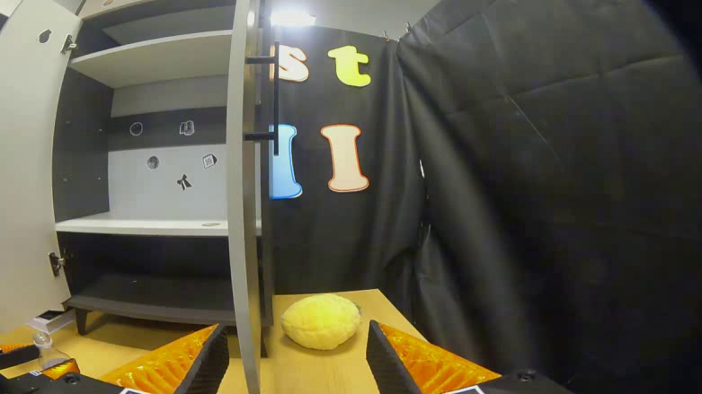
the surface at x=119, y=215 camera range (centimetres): 60.9
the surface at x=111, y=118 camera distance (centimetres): 56.2
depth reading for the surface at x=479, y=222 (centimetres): 85.5
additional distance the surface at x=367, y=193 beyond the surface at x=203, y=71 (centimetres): 44.8
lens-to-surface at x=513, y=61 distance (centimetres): 64.0
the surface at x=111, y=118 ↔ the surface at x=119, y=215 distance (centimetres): 32.4
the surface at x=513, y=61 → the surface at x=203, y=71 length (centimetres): 85.7
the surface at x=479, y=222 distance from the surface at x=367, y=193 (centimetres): 42.6
